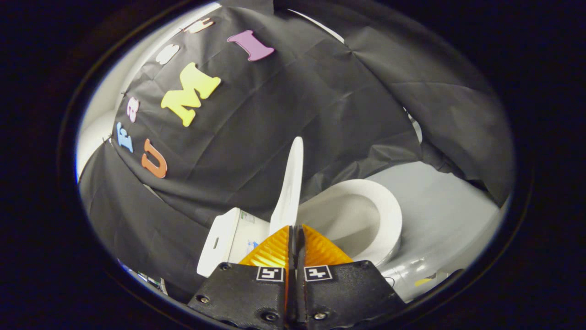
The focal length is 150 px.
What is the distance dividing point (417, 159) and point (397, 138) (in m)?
0.221

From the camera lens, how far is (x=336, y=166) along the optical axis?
3.600 ft

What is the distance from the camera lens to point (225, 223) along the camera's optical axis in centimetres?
49.1

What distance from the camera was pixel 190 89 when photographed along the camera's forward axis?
585 mm

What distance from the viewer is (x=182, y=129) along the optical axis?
733 millimetres

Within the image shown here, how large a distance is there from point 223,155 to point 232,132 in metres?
0.198

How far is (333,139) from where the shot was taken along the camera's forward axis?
964 mm

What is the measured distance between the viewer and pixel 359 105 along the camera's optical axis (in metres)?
0.765

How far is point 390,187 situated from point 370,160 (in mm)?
317

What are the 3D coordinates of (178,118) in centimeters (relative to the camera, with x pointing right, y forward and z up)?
(-78.7, 67.8, 36.9)

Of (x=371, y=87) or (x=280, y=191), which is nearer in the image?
(x=371, y=87)

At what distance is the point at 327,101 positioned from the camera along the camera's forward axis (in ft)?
2.625

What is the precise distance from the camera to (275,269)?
67 millimetres

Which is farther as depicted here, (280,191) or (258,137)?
(280,191)

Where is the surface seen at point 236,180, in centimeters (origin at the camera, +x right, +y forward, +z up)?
(-44.6, 102.8, -11.2)

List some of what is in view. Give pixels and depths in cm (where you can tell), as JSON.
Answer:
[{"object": "grey floor", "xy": [439, 201]}, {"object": "toilet", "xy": [352, 219]}, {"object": "raised lid", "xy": [289, 183]}, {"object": "black cloth wall", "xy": [284, 105], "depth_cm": 79.1}, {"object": "tank", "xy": [228, 245], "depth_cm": 37.3}]

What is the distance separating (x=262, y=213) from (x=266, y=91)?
110.9 centimetres

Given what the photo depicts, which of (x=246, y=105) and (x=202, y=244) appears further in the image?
(x=202, y=244)
